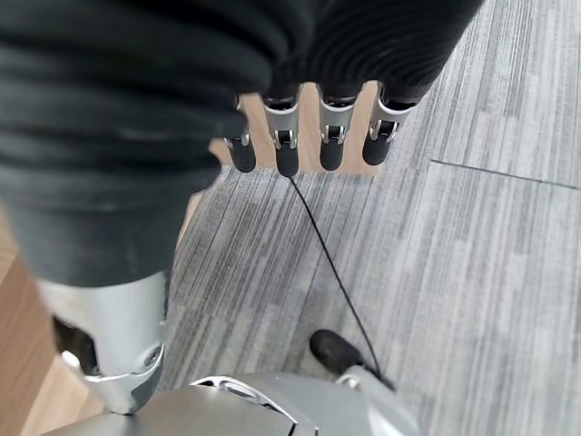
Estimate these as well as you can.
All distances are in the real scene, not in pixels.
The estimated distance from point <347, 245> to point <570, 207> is 45.1 centimeters.
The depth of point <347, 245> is 62.9 centimeters.
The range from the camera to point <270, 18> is 5.0 centimeters.
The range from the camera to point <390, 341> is 56.2 centimeters.
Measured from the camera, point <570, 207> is 57.6 centimeters away.
